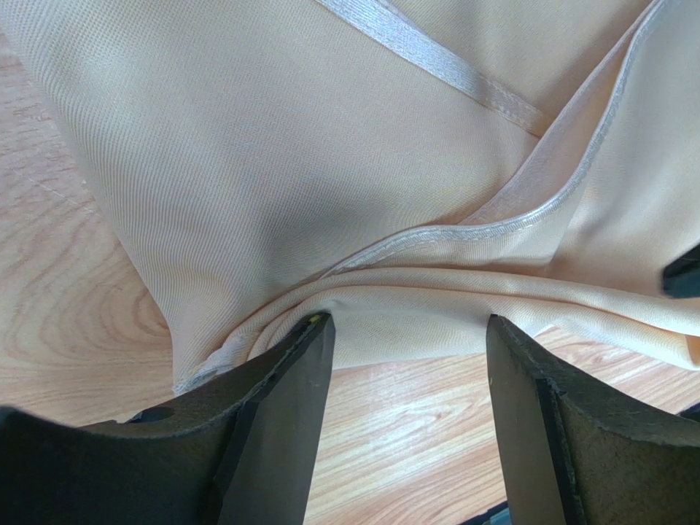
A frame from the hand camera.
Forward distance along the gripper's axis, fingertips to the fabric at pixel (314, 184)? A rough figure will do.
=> 24mm.
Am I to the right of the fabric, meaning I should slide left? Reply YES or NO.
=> YES.
